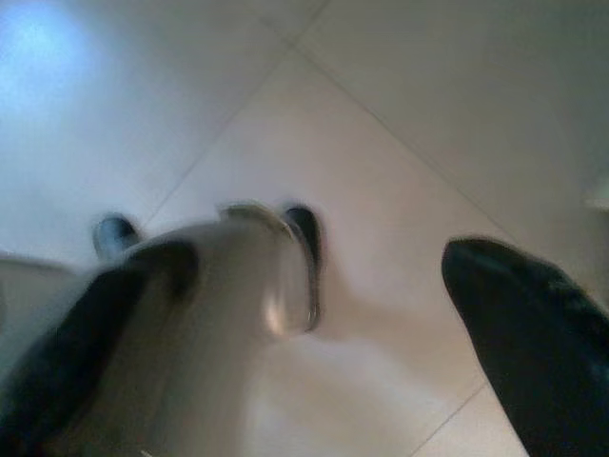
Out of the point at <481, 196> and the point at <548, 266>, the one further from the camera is the point at <481, 196>.
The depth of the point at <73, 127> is 624 millimeters.
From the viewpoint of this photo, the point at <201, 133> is 608 millimeters away.
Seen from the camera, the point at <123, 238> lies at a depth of 584 millimeters.
